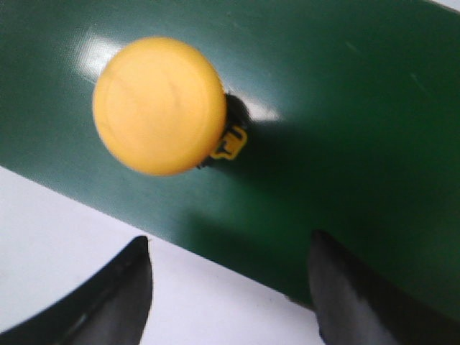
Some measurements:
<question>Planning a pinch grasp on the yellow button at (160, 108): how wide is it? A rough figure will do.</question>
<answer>3 centimetres</answer>
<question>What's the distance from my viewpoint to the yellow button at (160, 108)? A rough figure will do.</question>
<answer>9 centimetres</answer>
